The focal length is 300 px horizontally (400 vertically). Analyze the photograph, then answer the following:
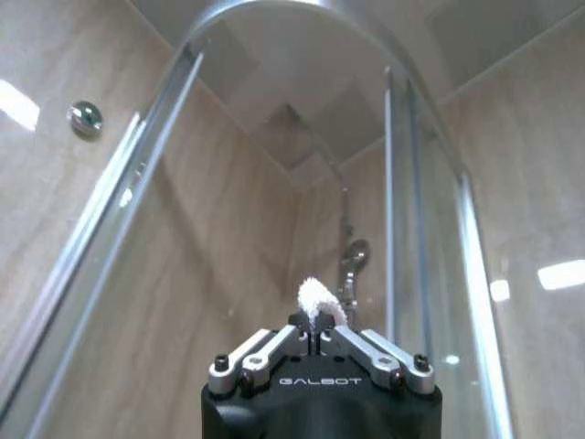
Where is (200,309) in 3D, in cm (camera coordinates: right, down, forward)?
(-30.6, 20.5, 94.4)

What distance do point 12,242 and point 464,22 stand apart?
1206 millimetres

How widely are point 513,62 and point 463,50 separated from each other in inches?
5.88

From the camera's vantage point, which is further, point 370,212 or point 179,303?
point 370,212

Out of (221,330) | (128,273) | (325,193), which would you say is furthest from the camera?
(325,193)

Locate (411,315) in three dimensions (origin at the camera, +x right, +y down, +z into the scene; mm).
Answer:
(206, 123, 527)

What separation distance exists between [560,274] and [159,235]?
102.1 cm

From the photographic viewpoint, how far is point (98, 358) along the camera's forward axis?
71.8cm

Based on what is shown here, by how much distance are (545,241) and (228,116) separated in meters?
1.050

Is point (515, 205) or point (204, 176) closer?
point (515, 205)

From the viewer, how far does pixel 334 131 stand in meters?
1.110

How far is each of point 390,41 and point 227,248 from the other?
71.7cm

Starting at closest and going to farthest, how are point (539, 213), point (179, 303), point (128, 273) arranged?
1. point (539, 213)
2. point (128, 273)
3. point (179, 303)

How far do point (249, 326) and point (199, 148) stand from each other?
51.4 centimetres

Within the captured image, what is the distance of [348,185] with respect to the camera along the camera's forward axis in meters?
1.164

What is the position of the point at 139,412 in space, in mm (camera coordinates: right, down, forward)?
(-406, 364, 757)

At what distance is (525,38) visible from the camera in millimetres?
890

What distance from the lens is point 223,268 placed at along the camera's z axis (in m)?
1.043

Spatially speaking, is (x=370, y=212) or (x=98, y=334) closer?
(x=98, y=334)

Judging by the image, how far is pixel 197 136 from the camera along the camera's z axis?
3.491ft

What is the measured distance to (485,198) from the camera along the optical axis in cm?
81.1

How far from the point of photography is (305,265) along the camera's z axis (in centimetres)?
118.2

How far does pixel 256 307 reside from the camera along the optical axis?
111.0cm
